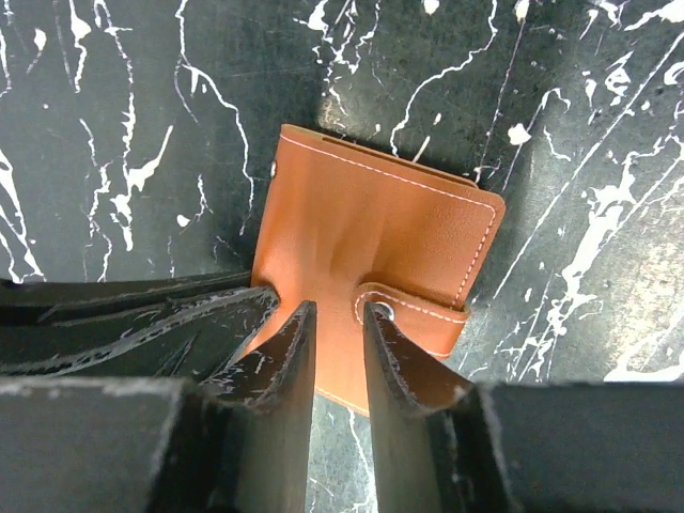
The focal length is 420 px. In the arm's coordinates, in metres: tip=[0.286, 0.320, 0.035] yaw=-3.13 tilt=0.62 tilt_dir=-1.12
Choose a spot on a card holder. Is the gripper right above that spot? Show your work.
Card holder: at (364, 224)
Where the gripper would land: (350, 303)
Offset right in the image ≈ 0.005 m
Offset up in the image ≈ 0.031 m
Image right, in the arm's axes = (cos(yaw), sin(yaw)) = (cos(-3.13), sin(-3.13)) = (-1.000, -0.012)
Image up, in the arm's axes = (-sin(yaw), cos(yaw)) = (0.012, -1.000)
Move = offset right · image right + offset up · image up = 0.005 · (-1.000, -0.012) + 0.031 · (0.012, -1.000) = (-0.005, -0.031) m
New position = tip + move = (0.286, 0.320) + (-0.005, -0.031) = (0.281, 0.289) m
Distance to move = √((-0.005)² + (-0.031)²) = 0.031 m
Lined up (within 0.02 m)? 0.031 ≥ 0.02, so no
